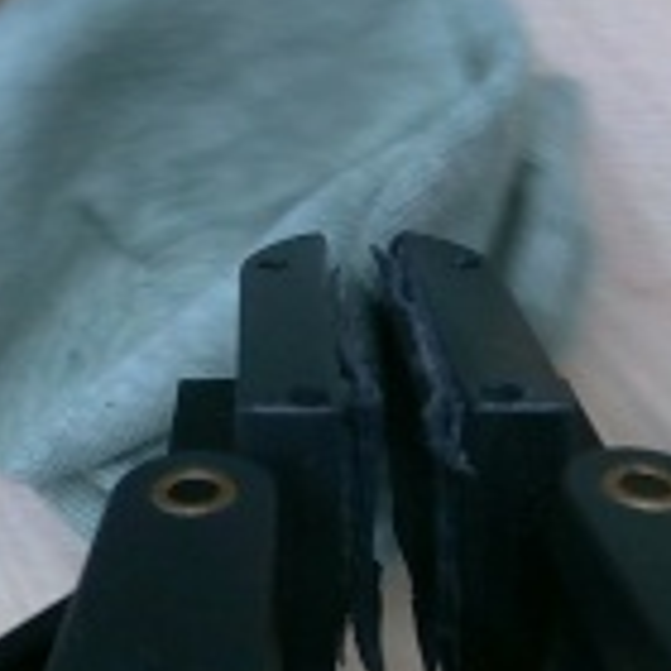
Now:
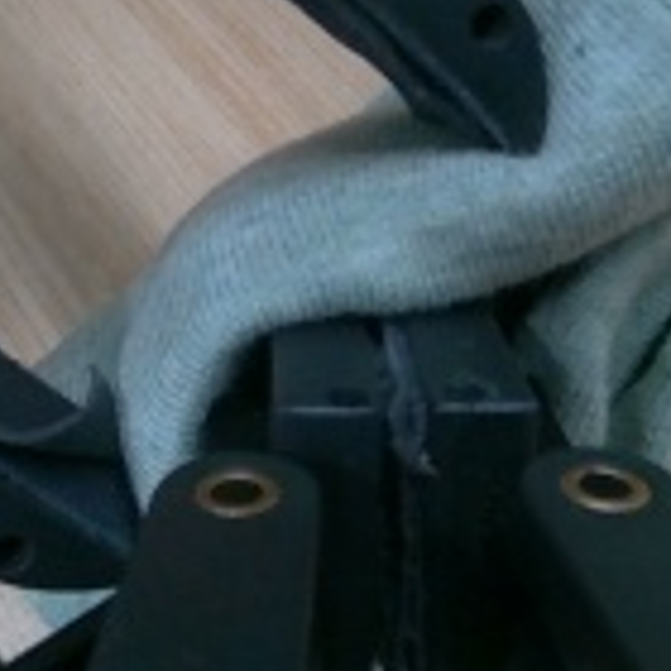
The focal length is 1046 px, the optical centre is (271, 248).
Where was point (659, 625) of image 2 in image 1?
on the gripper
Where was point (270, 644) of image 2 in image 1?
on the gripper
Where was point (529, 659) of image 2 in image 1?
on the gripper
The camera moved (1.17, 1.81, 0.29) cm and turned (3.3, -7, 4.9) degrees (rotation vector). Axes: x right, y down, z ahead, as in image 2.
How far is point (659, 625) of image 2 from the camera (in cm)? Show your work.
In image 1: it moves with the camera, so can't triangulate
Depth by eye ≈ 4.9 cm
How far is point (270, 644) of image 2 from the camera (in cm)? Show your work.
In image 1: it moves with the camera, so can't triangulate
Depth by eye ≈ 4.6 cm
